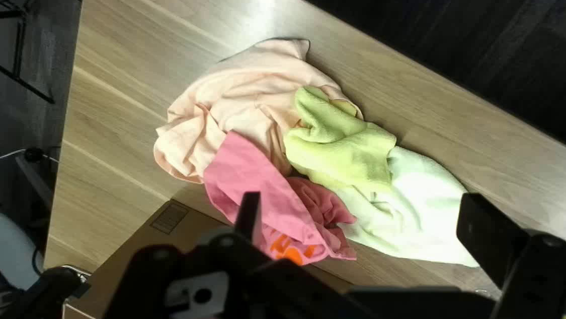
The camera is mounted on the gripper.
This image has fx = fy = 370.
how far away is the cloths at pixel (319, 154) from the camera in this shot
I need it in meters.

0.495 meters

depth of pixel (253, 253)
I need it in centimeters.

11.0 centimeters

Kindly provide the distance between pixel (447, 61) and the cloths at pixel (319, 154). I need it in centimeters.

83.4 centimeters

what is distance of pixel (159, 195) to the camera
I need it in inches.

28.9 inches

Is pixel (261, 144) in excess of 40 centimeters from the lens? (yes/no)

Yes

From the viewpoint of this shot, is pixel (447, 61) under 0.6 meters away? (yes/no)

No

